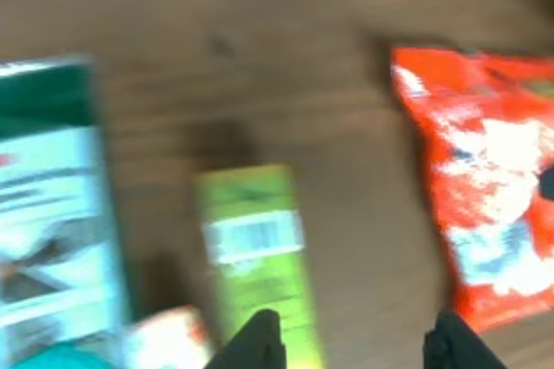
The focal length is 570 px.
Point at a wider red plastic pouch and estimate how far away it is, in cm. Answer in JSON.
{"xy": [505, 111], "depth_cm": 33.2}
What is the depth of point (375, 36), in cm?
37.9
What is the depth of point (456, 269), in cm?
32.8
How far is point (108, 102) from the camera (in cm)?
32.7
